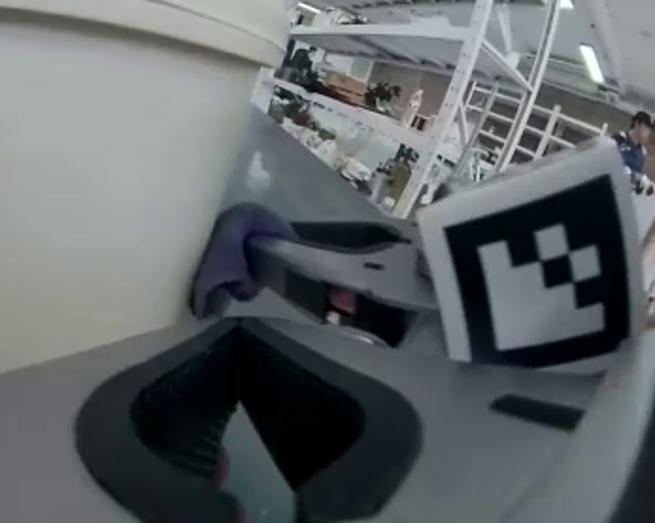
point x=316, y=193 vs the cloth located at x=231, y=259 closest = cloth located at x=231, y=259
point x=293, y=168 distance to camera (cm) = 121.8
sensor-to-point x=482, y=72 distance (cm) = 123.3
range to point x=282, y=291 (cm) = 16.6
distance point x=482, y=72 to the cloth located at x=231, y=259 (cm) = 164.3
